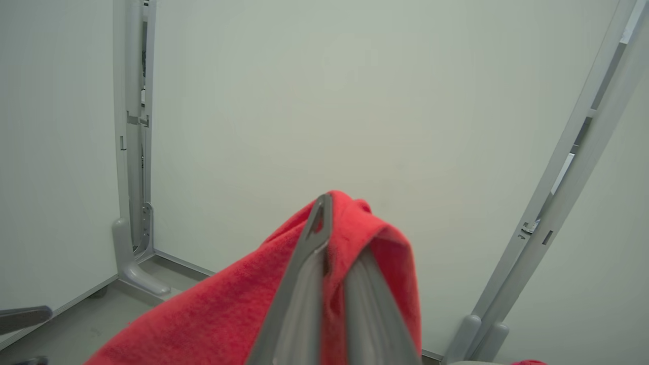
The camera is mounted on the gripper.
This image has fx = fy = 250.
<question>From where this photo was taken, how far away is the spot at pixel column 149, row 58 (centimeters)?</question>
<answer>I'd estimate 61.2 centimeters.</answer>
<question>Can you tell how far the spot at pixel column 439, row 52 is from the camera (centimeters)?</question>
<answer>Estimated at 48.1 centimeters.</answer>
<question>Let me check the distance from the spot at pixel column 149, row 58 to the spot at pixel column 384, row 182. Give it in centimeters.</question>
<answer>Approximately 66.6 centimeters.</answer>
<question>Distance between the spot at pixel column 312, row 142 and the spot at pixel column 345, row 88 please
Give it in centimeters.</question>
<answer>approx 14.2 centimeters</answer>
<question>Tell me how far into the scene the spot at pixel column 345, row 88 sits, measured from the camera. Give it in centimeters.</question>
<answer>I'd say 54.0 centimeters.</answer>
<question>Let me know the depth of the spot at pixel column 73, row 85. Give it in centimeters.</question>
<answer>Around 45.4 centimeters.</answer>
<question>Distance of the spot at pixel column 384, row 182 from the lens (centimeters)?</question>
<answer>Its depth is about 57.9 centimeters.</answer>
